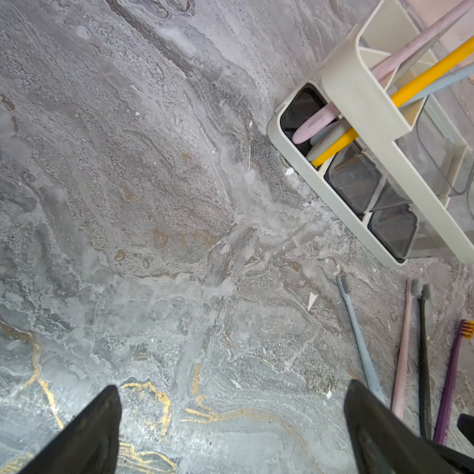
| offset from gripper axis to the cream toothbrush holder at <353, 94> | 86 millimetres to the right and 90 millimetres up |
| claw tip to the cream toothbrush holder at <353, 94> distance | 196 millimetres |
